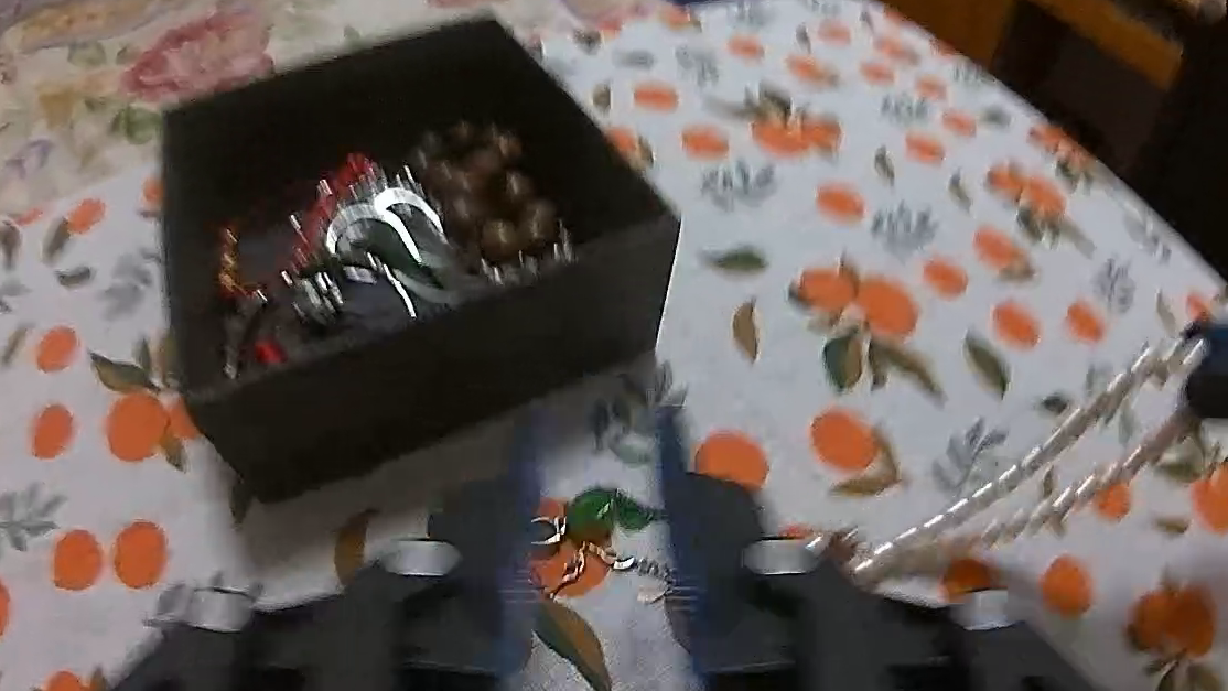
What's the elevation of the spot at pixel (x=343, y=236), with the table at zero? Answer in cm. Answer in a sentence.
Its height is 2.1 cm.
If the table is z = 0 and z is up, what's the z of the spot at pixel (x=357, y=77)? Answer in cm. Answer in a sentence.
Its height is 4.6 cm.
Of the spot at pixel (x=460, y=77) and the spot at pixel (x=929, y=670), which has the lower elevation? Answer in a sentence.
It's the spot at pixel (x=460, y=77).
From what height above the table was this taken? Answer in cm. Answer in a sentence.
It's 17.3 cm up.
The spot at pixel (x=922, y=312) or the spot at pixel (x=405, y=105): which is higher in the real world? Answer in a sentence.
The spot at pixel (x=405, y=105) is higher.
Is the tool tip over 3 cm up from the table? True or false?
true
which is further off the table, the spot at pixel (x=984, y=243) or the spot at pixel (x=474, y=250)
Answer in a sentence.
The spot at pixel (x=474, y=250) is higher.
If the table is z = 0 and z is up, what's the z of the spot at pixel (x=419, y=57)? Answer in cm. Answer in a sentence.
It's 4.8 cm up.
